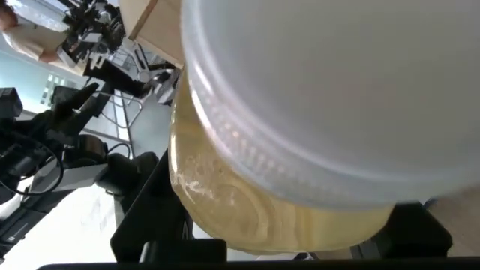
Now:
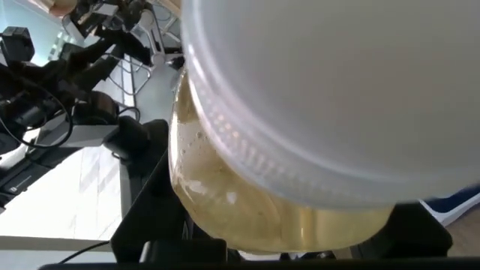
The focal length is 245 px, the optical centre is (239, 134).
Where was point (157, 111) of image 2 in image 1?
[150, 142]
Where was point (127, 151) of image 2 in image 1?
[119, 187]
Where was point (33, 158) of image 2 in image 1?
[28, 206]
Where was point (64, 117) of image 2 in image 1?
[55, 163]
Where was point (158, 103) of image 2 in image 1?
[151, 133]
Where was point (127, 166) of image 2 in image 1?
[121, 201]
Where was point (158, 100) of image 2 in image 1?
[151, 131]
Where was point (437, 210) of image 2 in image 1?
hidden
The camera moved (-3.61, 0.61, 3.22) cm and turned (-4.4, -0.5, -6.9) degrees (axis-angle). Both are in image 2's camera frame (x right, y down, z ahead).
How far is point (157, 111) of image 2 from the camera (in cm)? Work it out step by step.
Match in image 1: (150, 142)
Lens distortion: small
Without the rotation = (150, 142) rotated by (4.4, 0.5, 6.9) degrees = (153, 113)
Disparity in x = 153 - 157 = -4 px, too small to triangulate
Depth ~ 232.0 cm
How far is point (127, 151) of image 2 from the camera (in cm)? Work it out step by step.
Match in image 1: (119, 187)
Lens distortion: small
Without the rotation = (119, 187) rotated by (4.4, 0.5, 6.9) degrees = (119, 153)
Disparity in x = 119 - 127 = -8 px, too small to triangulate
Depth ~ 51.7 cm
